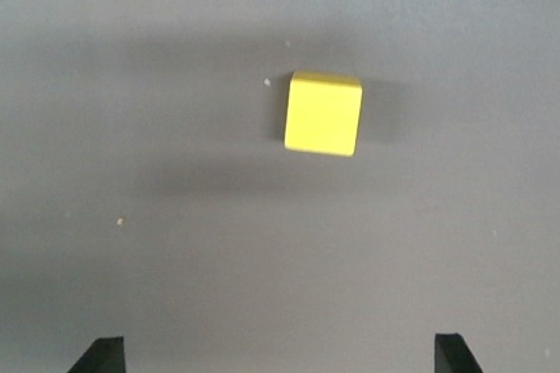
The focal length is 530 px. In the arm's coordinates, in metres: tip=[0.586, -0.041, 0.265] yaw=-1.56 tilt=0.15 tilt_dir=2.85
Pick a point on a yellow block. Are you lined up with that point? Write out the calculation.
Yellow block: at (322, 124)
Where the gripper would land: (313, 142)
Gap right in the image: about 0.009 m
Gap up in the image: about 0.026 m
Image right, in the arm's axes = (cos(yaw), sin(yaw)) = (cos(-1.56), sin(-1.56)) = (0.011, -1.000)
Image up, in the arm's axes = (-sin(yaw), cos(yaw)) = (1.000, 0.011)
Move = gap right * image right + gap up * image up = 0.009 * (0.011, -1.000) + 0.026 * (1.000, 0.011) = (0.026, -0.009) m
New position = tip + move = (0.586, -0.041) + (0.026, -0.009) = (0.612, -0.050) m
Distance to move = sqrt(0.026^2 + (-0.009)^2) = 0.028 m
Lined up (within 0.02 m)? 0.028 >= 0.02, so no
